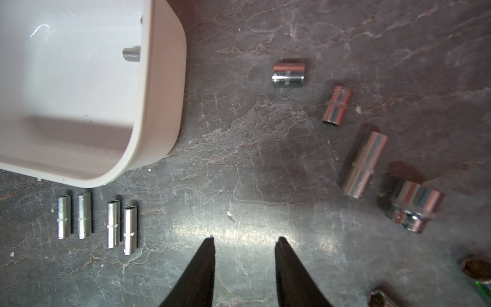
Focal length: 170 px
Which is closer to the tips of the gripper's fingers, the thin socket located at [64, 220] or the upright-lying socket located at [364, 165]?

upright-lying socket

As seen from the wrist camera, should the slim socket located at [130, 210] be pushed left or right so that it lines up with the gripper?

right

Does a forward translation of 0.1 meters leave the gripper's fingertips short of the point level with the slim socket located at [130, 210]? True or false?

False.

